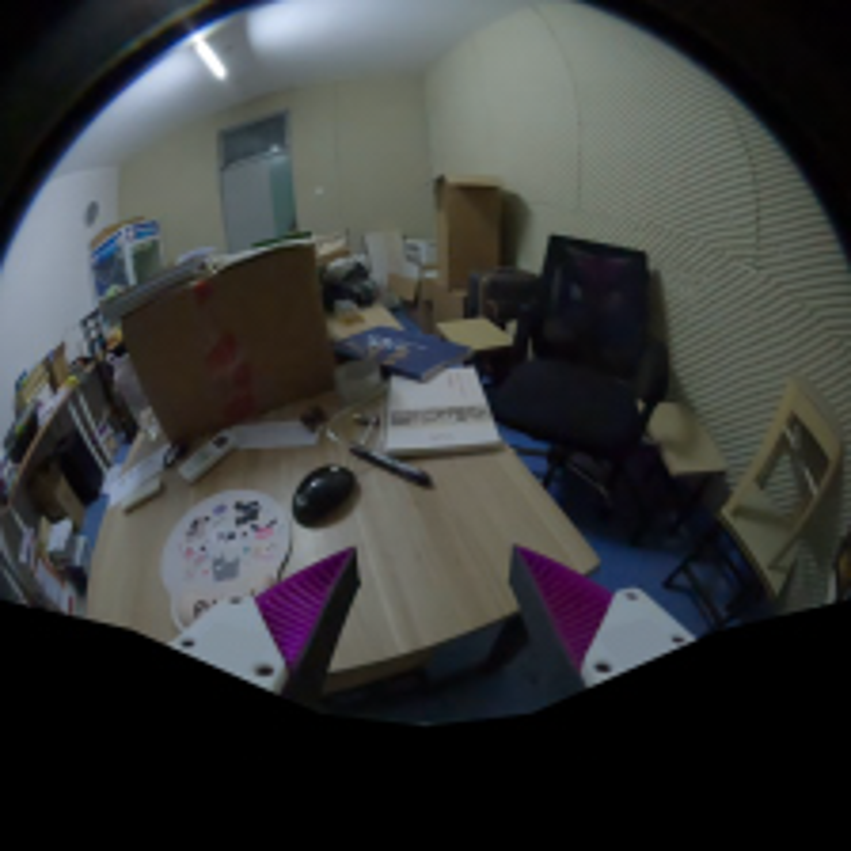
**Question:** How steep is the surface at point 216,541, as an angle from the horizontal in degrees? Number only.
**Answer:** 1

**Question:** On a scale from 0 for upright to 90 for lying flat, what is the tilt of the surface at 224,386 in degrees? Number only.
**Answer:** 1

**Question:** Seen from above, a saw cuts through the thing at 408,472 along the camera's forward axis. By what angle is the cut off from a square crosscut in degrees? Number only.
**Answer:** 34

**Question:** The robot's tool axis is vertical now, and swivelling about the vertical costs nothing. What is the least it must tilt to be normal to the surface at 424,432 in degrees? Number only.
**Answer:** 1

